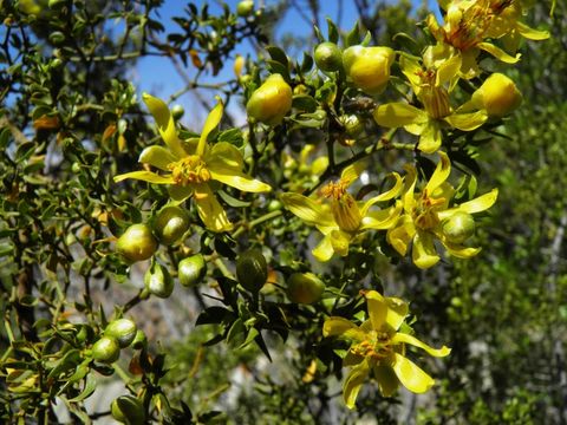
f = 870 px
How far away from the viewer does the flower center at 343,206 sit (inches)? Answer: 5 in
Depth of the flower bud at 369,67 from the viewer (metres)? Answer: 0.13 m
